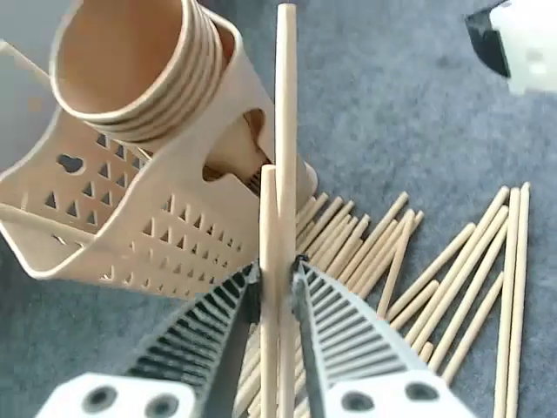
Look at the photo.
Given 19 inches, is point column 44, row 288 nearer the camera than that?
yep
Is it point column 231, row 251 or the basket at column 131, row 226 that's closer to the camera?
the basket at column 131, row 226
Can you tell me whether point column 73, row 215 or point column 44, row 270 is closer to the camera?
point column 44, row 270
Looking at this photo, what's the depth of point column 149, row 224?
8.2 inches
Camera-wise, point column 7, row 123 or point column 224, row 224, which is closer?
point column 224, row 224
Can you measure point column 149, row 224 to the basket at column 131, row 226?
0.4 inches
